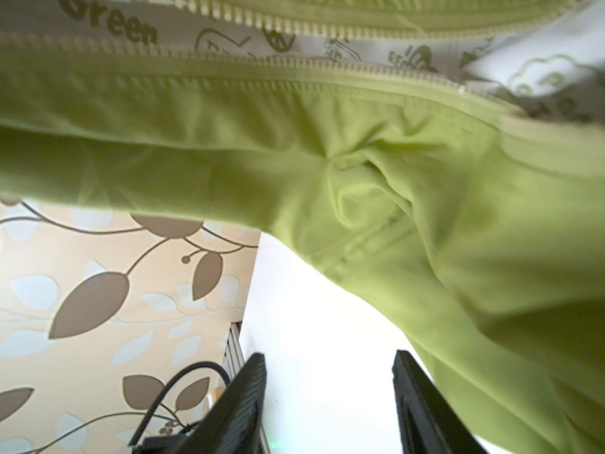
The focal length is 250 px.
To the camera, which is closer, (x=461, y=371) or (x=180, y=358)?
(x=461, y=371)

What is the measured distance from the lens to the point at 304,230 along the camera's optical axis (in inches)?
7.87

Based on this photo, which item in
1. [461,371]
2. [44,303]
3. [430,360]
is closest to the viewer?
[461,371]

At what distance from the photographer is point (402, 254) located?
0.505ft

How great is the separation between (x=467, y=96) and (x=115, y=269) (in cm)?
63.8

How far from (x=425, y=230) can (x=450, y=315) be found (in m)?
0.044

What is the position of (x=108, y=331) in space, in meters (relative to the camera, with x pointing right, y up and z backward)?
(-0.385, -0.197, -0.563)

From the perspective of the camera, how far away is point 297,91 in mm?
125

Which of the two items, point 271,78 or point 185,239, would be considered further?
point 185,239

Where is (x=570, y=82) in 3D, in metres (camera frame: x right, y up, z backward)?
(0.091, 0.046, -0.075)

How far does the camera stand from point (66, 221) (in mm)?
507

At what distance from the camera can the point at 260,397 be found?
112mm

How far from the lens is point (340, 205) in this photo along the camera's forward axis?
176 millimetres

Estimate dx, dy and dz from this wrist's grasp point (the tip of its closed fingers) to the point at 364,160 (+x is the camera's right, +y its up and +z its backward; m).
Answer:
(0.030, 0.087, -0.060)

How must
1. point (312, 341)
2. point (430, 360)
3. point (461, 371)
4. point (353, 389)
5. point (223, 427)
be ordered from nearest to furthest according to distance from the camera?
point (223, 427)
point (461, 371)
point (430, 360)
point (353, 389)
point (312, 341)

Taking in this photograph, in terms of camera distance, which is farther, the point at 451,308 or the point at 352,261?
the point at 352,261

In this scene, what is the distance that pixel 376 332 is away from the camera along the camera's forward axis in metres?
0.204

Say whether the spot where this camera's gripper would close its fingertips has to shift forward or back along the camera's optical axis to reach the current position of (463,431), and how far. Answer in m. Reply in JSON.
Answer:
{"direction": "back", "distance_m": 0.041}

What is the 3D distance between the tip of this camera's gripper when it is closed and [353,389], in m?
0.155

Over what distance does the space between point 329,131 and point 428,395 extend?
123 millimetres

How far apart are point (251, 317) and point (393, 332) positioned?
39.0cm

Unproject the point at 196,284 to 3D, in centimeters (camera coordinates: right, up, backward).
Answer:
(-23.4, -12.1, -60.9)

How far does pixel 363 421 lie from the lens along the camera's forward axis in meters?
0.203

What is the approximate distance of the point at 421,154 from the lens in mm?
128

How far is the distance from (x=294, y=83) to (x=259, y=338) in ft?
1.398

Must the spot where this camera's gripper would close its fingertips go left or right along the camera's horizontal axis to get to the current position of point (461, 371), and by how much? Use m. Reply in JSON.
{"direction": "right", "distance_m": 0.067}

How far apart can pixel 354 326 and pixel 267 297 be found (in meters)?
0.255
